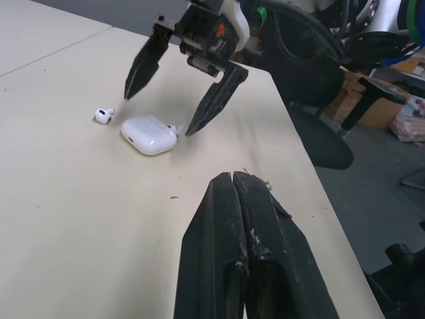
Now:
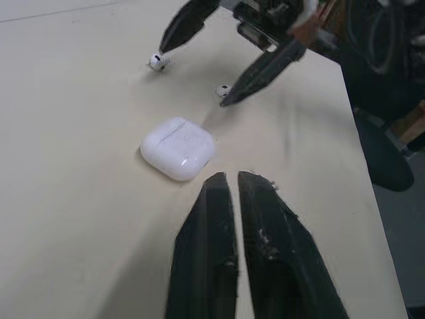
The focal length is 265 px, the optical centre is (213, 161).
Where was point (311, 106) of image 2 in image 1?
[254, 121]
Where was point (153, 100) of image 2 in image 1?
[109, 154]
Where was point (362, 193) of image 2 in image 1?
[314, 192]
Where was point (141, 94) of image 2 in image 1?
[96, 152]
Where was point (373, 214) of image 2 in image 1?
[326, 208]
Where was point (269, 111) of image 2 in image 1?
[218, 136]
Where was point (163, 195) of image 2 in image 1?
[144, 249]
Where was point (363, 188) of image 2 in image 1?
[313, 187]
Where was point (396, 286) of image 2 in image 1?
[357, 267]
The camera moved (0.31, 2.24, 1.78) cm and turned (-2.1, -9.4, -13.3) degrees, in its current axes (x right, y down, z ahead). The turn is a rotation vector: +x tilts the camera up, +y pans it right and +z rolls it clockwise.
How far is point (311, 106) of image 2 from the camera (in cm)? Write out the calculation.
Same point in image 1: (254, 121)
Lens distortion: small
Corrected for the turn = (254, 121) rotated by (2.1, 9.4, 13.3) degrees = (310, 125)
Parallax in y = 125 - 106 = 19 px
Pixels from centre = 125 - 161 = -36 px
Depth = (focal length * move down - pixels from centre * move ahead) / parallax = (265 * 2.24 - (-36) * 1.78) / 19 = (593.6 - (-64.08)) / 19 = 657.68 / 19 = 34.6 cm
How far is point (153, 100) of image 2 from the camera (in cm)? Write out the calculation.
Same point in image 1: (109, 154)
Lens distortion: small
Corrected for the turn = (109, 154) rotated by (2.1, 9.4, 13.3) degrees = (161, 127)
Parallax in y = 127 - 100 = 27 px
Pixels from centre = 127 - 161 = -34 px
Depth = (focal length * move down - pixels from centre * move ahead) / parallax = (265 * 2.24 - (-34) * 1.78) / 27 = (593.6 - (-60.52)) / 27 = 654.12 / 27 = 24.2 cm
